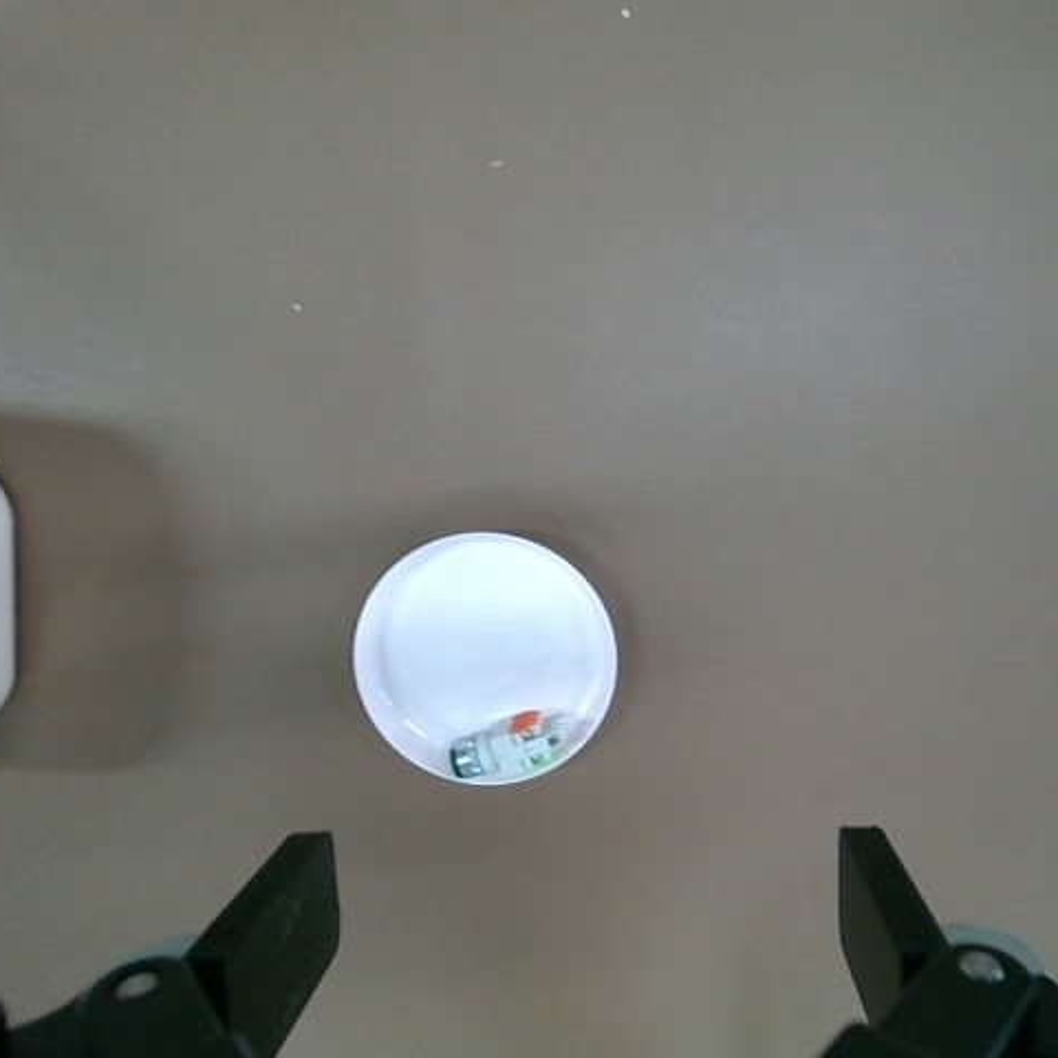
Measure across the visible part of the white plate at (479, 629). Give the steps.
Actual size ≈ 18.3 cm
Edge pixels: (353, 659), (616, 659)
Size in the image = 616 − 353 = 263 px
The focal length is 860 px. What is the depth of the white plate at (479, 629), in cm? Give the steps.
Depth = focal length × actual size ÷ size in the image = 860 × 18.3 ÷ 263 = 59.8 cm
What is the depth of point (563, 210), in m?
0.572
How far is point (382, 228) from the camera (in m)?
0.571
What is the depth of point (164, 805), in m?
0.628
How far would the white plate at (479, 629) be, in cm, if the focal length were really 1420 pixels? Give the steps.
Depth = focal length × actual size ÷ size in the image = 1420 × 18.3 ÷ 263 = 98.8 cm
